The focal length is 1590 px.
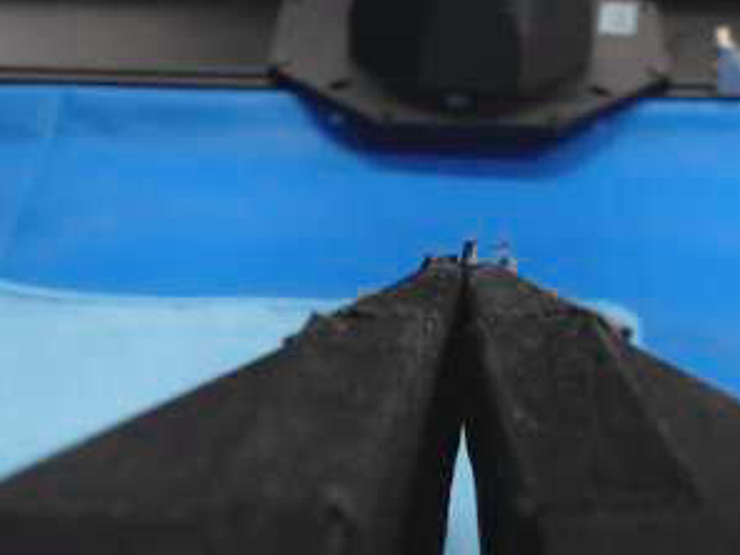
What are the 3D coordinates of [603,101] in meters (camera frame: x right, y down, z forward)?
(0.111, -0.084, 0.752)

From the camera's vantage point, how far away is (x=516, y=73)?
0.750m

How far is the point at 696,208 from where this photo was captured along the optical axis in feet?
2.286

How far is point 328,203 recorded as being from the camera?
710 millimetres

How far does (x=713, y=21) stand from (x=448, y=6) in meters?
0.198

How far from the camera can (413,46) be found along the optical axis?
751mm

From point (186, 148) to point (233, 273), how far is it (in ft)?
0.352

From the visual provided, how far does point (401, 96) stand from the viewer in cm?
75.9

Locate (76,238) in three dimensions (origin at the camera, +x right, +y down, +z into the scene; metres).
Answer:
(-0.127, -0.017, 0.693)

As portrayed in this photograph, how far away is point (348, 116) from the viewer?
760 mm

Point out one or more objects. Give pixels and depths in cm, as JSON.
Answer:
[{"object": "towel", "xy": [1, 408], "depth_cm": 12.5}]

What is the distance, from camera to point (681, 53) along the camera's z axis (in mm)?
824

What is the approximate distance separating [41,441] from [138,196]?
0.594 m

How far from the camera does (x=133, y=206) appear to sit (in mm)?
713

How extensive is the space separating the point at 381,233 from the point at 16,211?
0.164 m

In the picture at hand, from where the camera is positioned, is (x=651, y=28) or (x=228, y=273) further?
(x=651, y=28)
